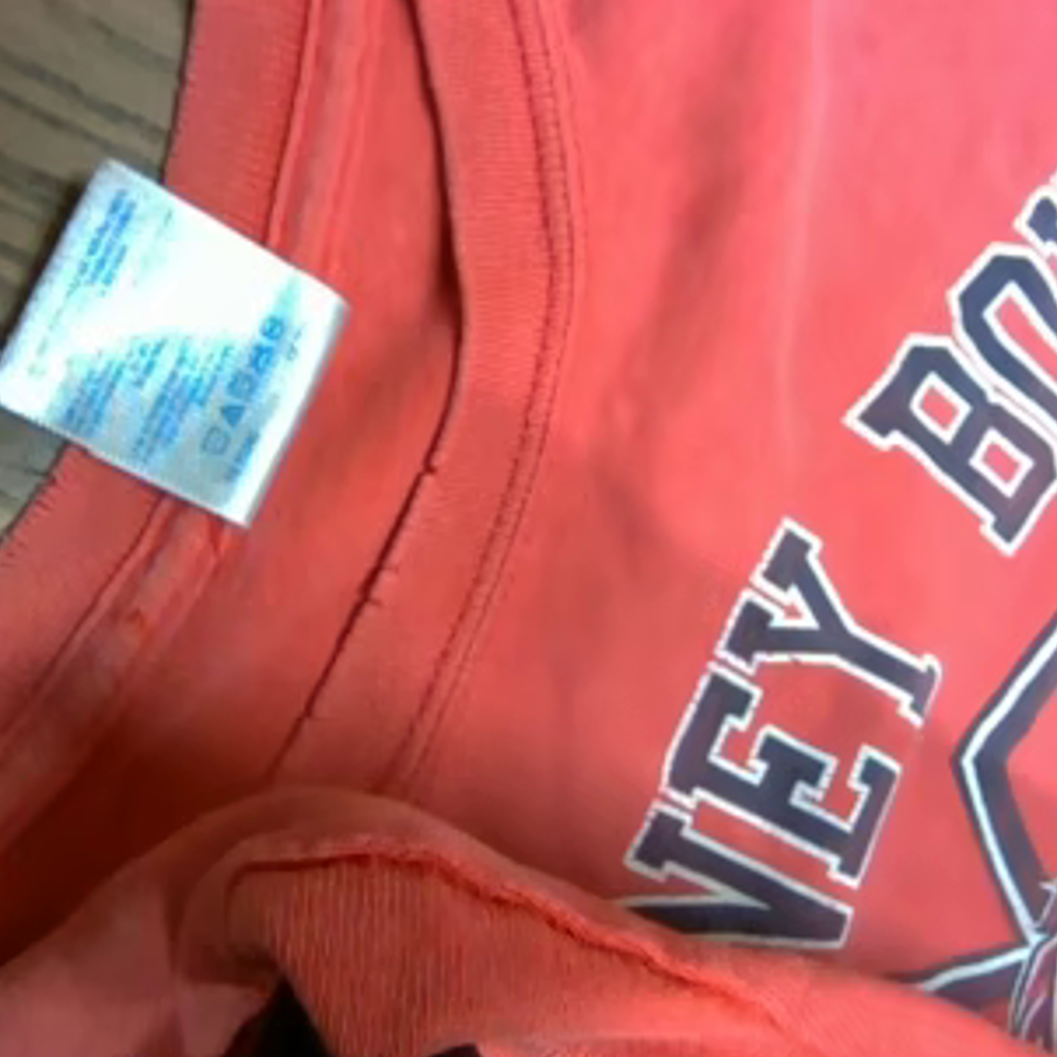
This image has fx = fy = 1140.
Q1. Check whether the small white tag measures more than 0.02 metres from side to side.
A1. Yes.

